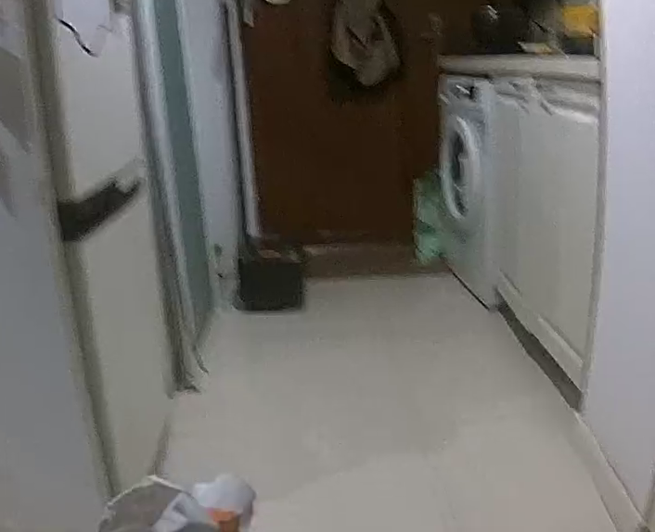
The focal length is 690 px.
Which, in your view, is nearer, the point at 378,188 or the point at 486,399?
the point at 486,399

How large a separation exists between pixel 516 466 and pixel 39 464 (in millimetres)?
1062

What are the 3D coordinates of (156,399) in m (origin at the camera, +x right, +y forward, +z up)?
(-0.412, 1.614, -0.319)

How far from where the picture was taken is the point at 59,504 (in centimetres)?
122.7

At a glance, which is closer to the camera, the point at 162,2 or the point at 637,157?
the point at 637,157

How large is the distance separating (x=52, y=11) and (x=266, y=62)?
205.3 centimetres

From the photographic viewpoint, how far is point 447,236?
2.953 meters

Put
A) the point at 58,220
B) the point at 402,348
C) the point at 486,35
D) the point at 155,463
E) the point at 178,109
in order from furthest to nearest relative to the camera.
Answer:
the point at 486,35 > the point at 402,348 > the point at 178,109 > the point at 155,463 > the point at 58,220

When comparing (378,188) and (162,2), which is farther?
(378,188)

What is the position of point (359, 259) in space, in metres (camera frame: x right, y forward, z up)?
(0.145, 3.140, 0.029)

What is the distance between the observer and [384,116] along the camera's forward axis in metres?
3.121

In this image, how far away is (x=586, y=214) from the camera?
1.584 metres

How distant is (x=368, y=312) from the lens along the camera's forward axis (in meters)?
2.539

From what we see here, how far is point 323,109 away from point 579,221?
1.686 m

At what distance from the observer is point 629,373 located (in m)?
1.324

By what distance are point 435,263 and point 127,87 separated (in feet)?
6.229

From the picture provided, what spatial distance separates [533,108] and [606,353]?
76.5cm

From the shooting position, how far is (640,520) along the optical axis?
1.210 metres

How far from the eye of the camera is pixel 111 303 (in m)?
1.309

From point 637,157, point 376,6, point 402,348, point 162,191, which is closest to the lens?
point 637,157

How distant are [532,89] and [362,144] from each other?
1.340m

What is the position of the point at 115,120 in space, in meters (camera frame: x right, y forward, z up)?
(-0.428, 1.370, 0.311)

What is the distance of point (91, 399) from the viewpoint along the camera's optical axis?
1201 mm
